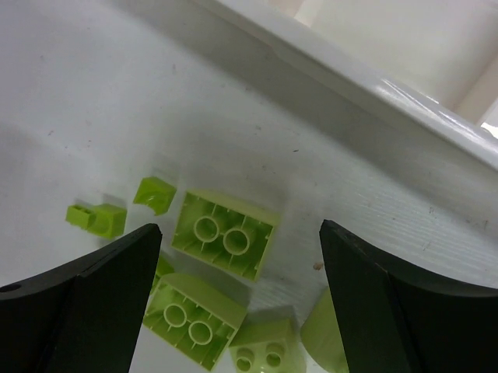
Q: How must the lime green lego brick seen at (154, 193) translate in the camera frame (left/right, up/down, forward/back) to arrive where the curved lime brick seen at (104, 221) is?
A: left: 0.032 metres, down: 0.016 metres and forward: 0.010 metres
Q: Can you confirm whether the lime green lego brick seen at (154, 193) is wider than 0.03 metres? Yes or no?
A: no
